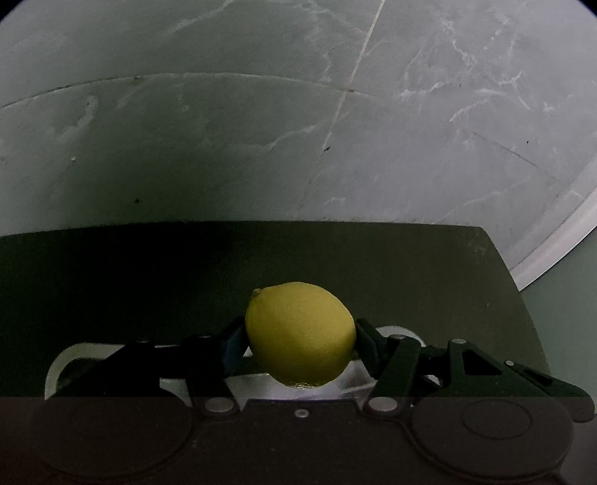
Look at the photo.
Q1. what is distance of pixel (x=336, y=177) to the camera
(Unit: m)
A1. approx. 0.253 m

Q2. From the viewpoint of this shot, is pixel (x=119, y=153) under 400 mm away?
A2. yes

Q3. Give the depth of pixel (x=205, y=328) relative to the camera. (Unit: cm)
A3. approx. 19.8 cm

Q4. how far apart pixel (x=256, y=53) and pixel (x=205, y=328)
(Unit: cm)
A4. approx. 20.0 cm

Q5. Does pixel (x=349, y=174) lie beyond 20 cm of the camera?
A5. yes

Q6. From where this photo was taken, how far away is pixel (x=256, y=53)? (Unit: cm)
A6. approx. 13.9 cm

